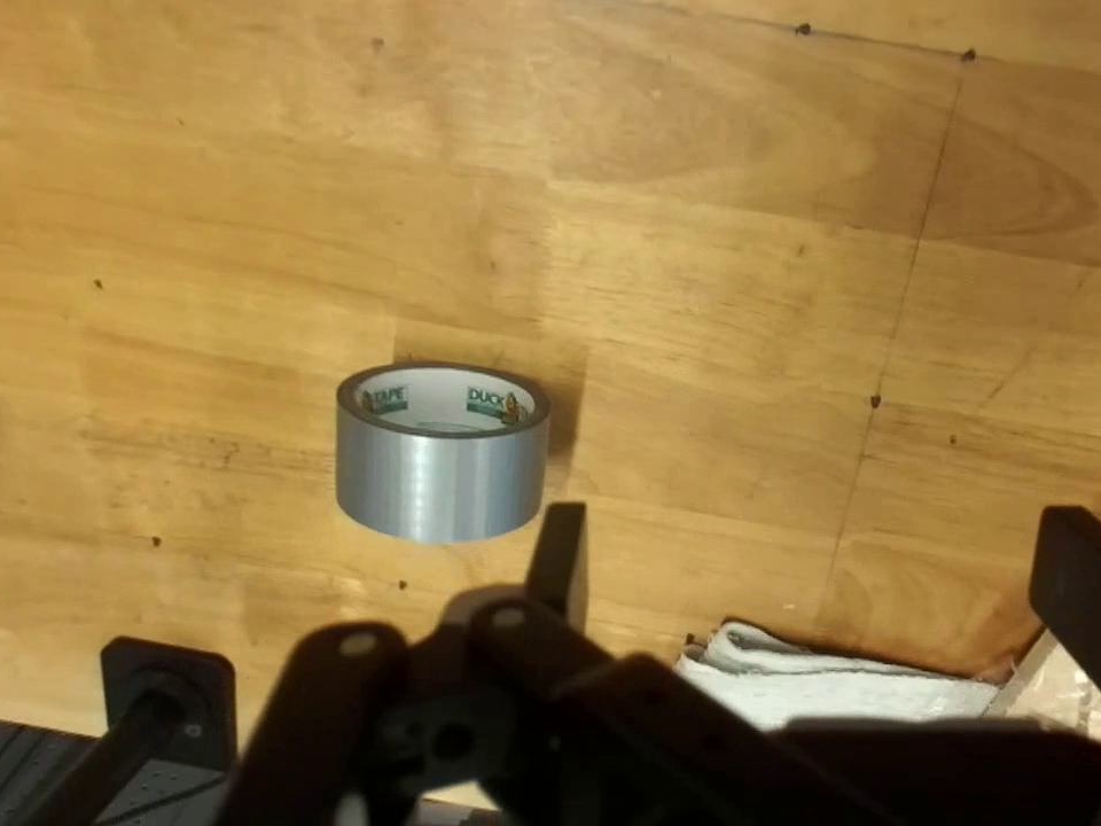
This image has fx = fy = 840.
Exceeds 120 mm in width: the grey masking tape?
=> no
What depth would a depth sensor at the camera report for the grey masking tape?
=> Looks like 338 mm.
